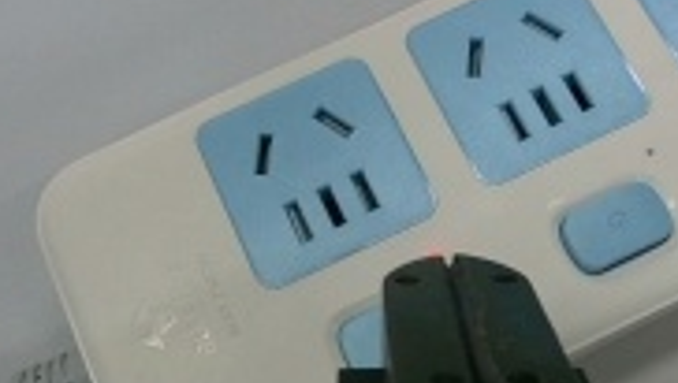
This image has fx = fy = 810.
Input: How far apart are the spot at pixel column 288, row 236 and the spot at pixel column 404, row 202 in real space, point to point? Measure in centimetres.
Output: 2.1 centimetres.
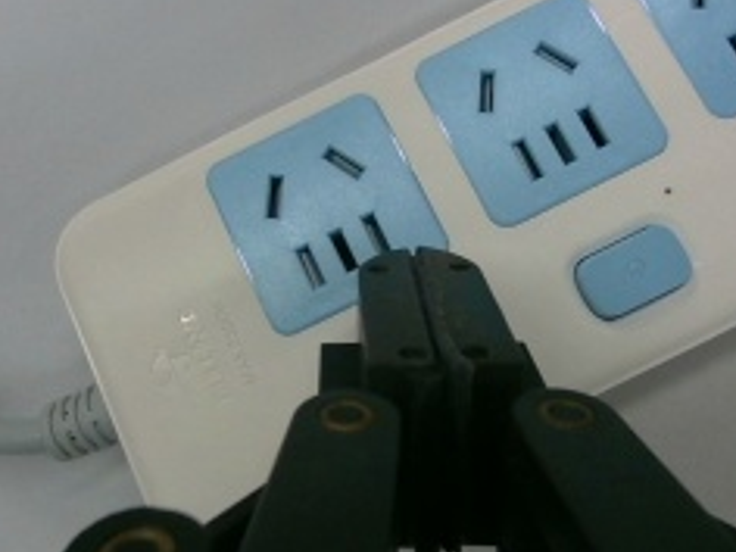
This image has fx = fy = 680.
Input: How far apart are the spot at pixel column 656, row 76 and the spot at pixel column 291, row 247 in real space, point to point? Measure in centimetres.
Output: 7.1 centimetres.
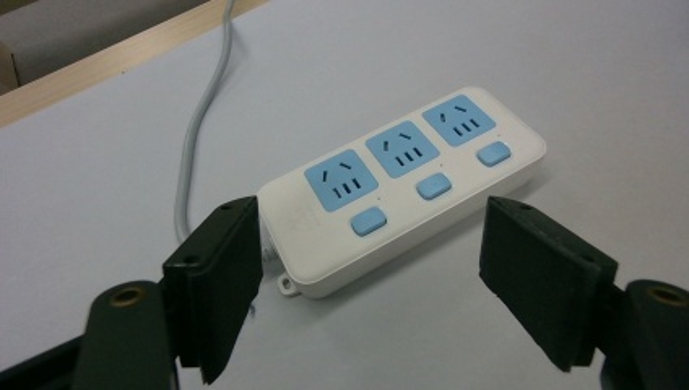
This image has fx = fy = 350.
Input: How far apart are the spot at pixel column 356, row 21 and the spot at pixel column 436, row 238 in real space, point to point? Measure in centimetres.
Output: 23.8 centimetres.
